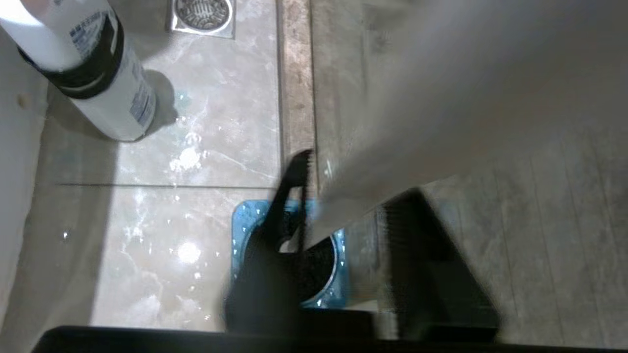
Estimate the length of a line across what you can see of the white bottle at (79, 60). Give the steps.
Physical size ≈ 8.3 cm
Edges: (55, 86), (118, 18)
Size in the image = √((118 - 55)² + (86 - 18)²) = 93 px
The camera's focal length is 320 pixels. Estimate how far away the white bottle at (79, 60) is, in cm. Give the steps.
Distance from the camera = focal length × physical size / size in the image = 320 × 8.3 / 93 = 28.6 cm
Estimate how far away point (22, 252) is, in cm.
36.5
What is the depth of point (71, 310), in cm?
36.5
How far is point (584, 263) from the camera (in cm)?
55.1
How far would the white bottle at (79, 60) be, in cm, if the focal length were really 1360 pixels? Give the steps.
Distance from the camera = focal length × physical size / size in the image = 1360 × 8.3 / 93 = 121.4 cm
